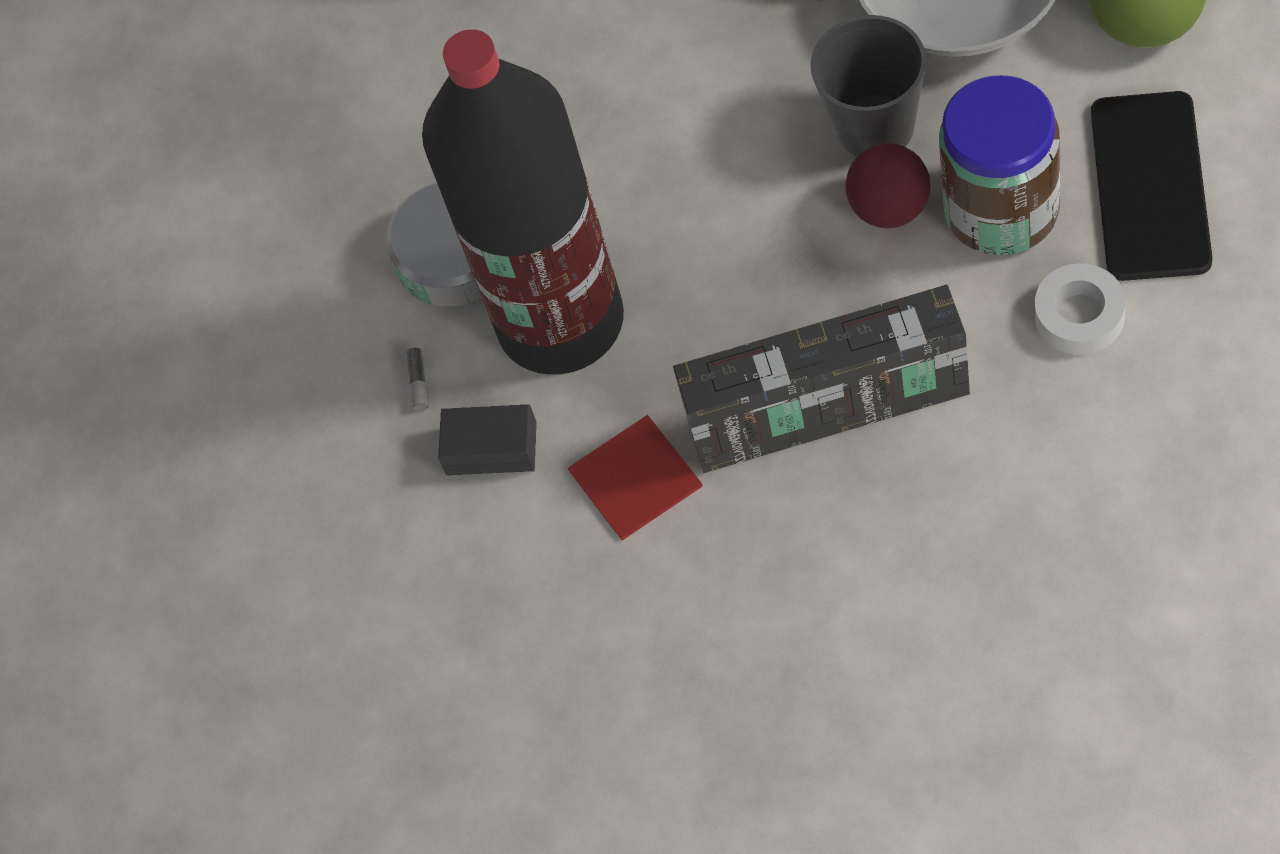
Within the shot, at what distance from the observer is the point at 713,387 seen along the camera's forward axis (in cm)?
165.7

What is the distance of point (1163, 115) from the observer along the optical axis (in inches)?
70.39

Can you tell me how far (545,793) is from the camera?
1.639 metres

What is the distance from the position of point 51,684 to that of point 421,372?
316 millimetres

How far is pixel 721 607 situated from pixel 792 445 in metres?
0.120

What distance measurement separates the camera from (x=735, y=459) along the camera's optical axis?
1717 millimetres

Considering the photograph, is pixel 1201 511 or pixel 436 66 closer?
pixel 1201 511

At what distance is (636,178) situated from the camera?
6.018ft

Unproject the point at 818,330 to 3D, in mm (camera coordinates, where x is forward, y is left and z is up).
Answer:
(1665, -112, 60)

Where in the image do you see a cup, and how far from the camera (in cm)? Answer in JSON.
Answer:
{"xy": [870, 79], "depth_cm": 182.0}

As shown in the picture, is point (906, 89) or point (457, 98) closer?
point (457, 98)

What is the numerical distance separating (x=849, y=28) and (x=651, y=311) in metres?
0.231

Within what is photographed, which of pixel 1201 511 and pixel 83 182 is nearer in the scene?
pixel 1201 511

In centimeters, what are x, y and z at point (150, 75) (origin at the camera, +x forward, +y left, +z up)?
(193.4, 35.6, 25.6)

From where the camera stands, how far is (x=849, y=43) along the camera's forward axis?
5.870ft

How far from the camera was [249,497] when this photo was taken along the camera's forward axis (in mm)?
1763

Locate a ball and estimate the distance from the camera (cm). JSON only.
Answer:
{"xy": [887, 185], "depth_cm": 174.2}

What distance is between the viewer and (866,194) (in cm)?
174.8

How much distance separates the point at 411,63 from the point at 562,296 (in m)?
0.303
